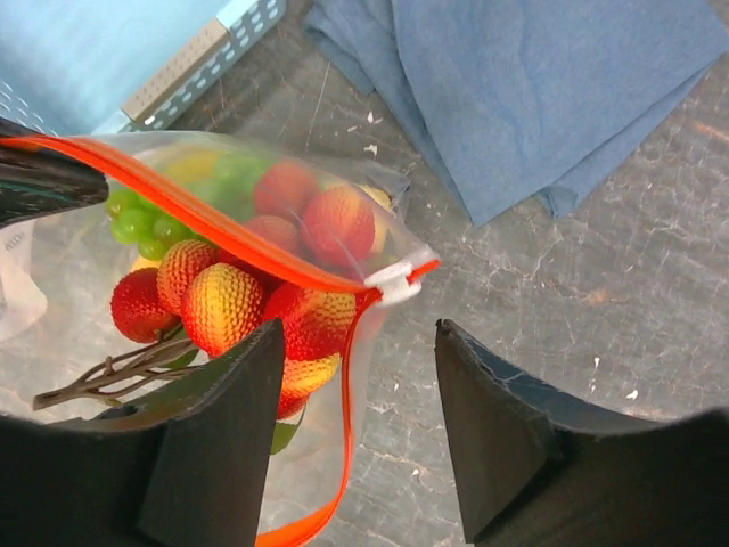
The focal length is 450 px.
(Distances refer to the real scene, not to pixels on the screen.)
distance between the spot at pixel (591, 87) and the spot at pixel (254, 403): 367 mm
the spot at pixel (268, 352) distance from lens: 122 mm
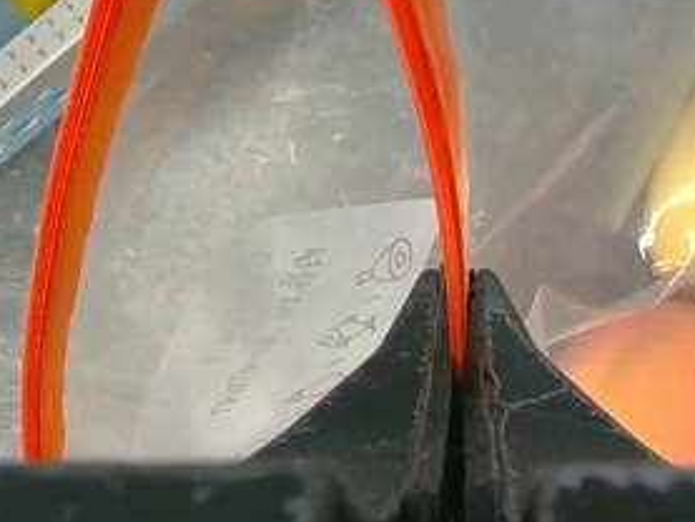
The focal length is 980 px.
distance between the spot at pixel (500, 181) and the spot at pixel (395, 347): 197 mm
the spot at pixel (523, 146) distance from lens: 300 mm
